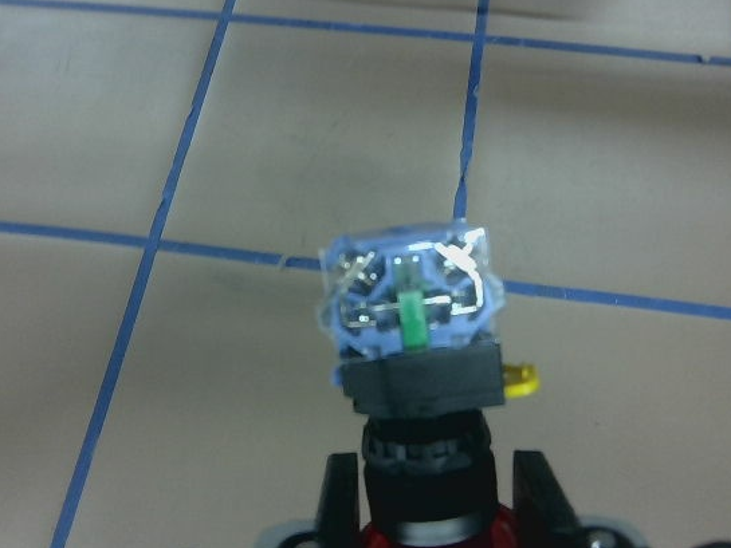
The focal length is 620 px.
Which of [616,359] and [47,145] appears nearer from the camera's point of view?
[616,359]

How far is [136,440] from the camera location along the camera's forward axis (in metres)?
0.438

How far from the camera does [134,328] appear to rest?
1.543ft

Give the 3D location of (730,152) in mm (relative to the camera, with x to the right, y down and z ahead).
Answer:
(300, -100, 500)

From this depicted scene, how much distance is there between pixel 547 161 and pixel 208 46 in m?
0.322

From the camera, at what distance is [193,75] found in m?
0.560

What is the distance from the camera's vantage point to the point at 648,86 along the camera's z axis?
529mm

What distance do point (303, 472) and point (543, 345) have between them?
7.51 inches

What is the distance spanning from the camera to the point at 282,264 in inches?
19.01

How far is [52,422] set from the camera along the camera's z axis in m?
0.447

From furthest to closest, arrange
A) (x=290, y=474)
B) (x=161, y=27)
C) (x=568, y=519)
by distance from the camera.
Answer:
(x=161, y=27) > (x=290, y=474) > (x=568, y=519)

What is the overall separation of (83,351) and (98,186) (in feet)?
0.463

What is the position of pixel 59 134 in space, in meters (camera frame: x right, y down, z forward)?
(-0.264, -0.120, 0.544)

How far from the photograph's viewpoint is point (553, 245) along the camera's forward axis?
0.476 meters

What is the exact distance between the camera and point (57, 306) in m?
0.481

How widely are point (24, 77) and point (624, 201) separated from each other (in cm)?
53.5

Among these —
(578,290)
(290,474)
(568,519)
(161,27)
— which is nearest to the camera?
(568,519)

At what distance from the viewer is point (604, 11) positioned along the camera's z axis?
1.848 feet

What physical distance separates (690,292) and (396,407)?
406mm

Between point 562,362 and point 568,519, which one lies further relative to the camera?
point 562,362

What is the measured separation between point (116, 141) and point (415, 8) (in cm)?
29.4

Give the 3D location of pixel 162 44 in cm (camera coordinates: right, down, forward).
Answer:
(-18.6, -21.1, 57.6)

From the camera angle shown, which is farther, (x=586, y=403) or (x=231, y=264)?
(x=231, y=264)
